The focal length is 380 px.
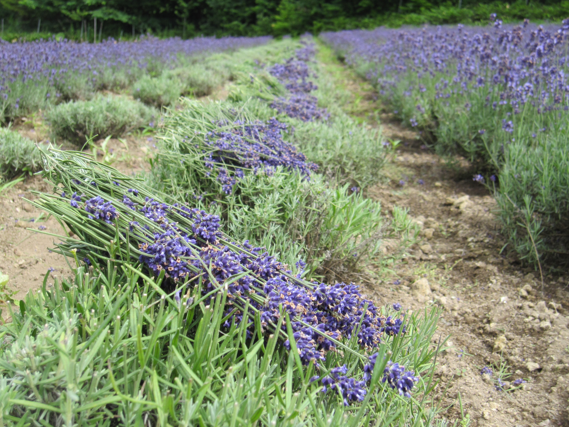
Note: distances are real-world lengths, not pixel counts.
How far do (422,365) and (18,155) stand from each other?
2578 mm

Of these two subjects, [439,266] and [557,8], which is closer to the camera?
[439,266]

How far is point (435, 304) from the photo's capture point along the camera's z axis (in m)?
2.01

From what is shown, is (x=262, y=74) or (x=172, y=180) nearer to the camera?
(x=172, y=180)

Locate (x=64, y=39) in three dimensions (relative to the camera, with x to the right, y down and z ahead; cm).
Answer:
(-421, -333, 717)

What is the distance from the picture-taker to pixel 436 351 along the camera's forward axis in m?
1.22

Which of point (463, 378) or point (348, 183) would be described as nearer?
point (463, 378)

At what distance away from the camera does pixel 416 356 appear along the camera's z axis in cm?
127

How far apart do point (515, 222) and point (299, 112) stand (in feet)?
6.83

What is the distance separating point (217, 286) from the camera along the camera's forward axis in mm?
1090

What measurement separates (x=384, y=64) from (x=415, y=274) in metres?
5.85

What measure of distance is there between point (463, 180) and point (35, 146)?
3.51 m

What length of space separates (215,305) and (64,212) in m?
0.59

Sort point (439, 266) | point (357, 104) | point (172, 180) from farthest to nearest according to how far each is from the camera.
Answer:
point (357, 104) > point (439, 266) > point (172, 180)

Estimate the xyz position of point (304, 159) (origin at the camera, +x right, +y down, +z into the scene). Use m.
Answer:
(0.13, -0.35, 2.43)

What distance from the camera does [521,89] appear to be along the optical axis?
10.1ft

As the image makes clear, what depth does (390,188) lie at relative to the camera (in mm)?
3348

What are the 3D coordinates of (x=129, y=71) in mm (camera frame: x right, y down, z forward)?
(-2150, -1965, 5211)

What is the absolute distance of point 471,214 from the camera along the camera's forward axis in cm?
285

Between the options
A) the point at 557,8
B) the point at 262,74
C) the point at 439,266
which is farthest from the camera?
the point at 557,8

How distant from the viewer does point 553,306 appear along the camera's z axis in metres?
1.95

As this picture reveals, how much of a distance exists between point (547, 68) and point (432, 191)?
1.33m

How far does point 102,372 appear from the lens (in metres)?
0.86
